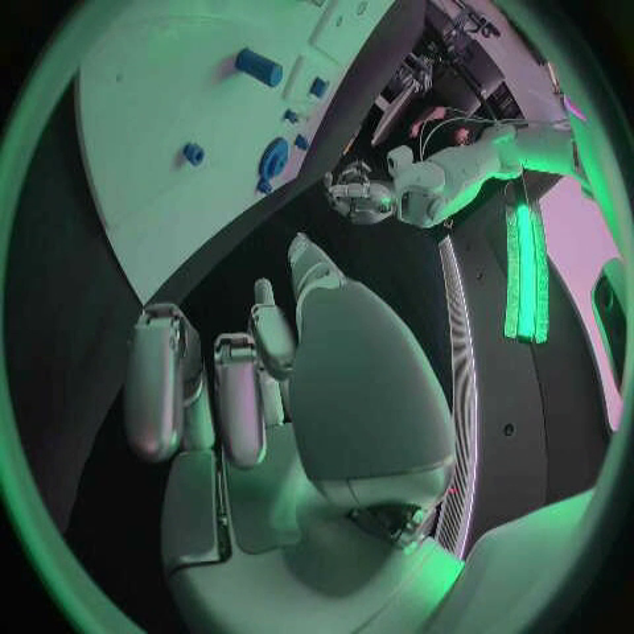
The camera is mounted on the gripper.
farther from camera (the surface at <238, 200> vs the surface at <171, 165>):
The surface at <238, 200>
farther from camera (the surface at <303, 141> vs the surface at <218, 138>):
The surface at <303, 141>
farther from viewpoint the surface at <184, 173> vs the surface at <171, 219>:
The surface at <171, 219>
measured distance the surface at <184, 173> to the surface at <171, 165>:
23 mm
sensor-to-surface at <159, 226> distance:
126 mm
